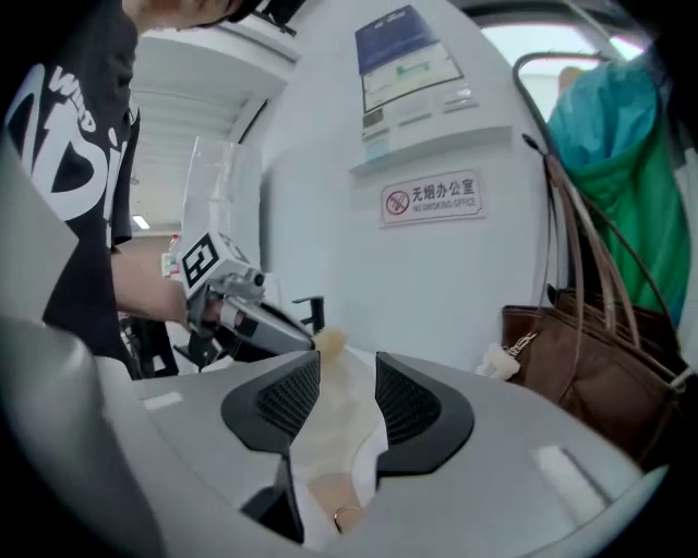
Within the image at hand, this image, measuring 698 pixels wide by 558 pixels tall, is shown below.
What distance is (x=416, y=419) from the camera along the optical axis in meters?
0.06

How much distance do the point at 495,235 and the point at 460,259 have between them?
3.55 inches

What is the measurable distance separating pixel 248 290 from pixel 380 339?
0.39m

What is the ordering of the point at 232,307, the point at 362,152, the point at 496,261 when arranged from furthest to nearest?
the point at 362,152 > the point at 496,261 > the point at 232,307

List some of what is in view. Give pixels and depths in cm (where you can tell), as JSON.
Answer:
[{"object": "scrubber", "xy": [331, 340], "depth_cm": 16.6}, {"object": "beige handle", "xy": [333, 436]}]

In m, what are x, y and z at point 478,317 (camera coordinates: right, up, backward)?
(0.279, -0.096, -0.300)

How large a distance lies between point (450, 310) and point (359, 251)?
11.56 inches

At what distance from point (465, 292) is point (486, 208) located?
18.7 cm

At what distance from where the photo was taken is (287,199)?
2.302 ft

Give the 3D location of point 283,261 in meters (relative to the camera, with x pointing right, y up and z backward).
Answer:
(-0.317, 0.061, -0.747)

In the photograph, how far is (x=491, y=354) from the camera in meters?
0.22

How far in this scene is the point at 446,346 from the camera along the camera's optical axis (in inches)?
13.58

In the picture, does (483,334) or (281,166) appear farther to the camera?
(281,166)

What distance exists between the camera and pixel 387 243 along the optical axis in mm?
431

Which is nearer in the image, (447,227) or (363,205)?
(447,227)

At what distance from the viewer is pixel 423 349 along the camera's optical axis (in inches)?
14.99

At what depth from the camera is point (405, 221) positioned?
1.299ft

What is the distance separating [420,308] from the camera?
0.39 meters
